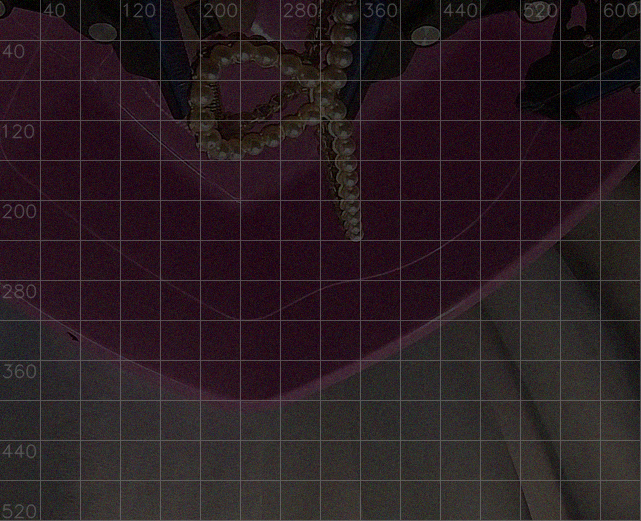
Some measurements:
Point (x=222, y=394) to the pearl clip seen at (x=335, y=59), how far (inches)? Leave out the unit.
8.0
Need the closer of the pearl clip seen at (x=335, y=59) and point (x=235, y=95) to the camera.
pearl clip seen at (x=335, y=59)
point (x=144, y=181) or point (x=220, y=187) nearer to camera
point (x=144, y=181)
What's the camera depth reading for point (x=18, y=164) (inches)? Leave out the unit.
6.2
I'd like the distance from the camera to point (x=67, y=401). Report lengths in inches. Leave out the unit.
5.7
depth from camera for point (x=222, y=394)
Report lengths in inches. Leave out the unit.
8.8
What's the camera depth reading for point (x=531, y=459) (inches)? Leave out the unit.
10.1
